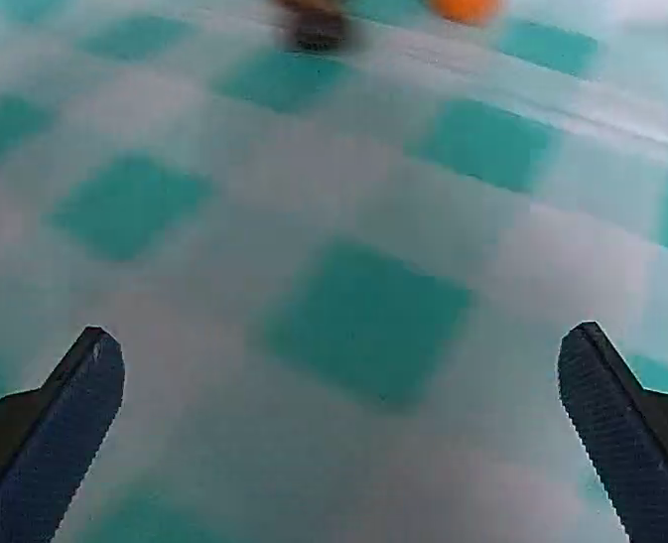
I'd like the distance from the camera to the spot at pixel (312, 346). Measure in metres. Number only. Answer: 0.202
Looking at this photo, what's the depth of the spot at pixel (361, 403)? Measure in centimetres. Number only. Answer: 18.7
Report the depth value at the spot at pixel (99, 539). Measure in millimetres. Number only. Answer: 156
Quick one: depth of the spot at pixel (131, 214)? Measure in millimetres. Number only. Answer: 246
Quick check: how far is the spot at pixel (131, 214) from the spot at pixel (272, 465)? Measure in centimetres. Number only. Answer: 12.6
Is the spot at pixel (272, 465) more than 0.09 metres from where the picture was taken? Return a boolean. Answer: true
